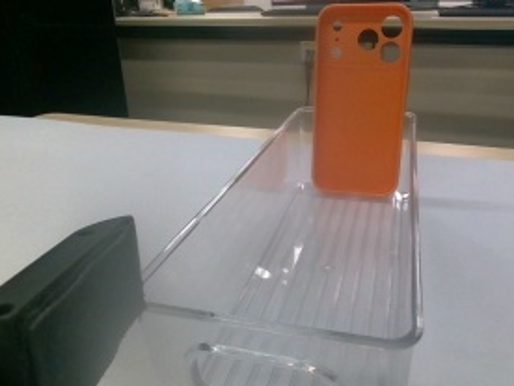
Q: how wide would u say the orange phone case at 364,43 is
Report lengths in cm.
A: Something like 7.3 cm.
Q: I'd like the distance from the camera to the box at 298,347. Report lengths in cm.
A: About 12.3 cm from the camera.
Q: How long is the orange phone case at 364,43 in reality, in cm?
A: Probably 15.0 cm.
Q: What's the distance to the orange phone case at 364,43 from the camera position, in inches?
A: Around 12.7 in.
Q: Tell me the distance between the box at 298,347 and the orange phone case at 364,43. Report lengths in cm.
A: Looks like 26.7 cm.
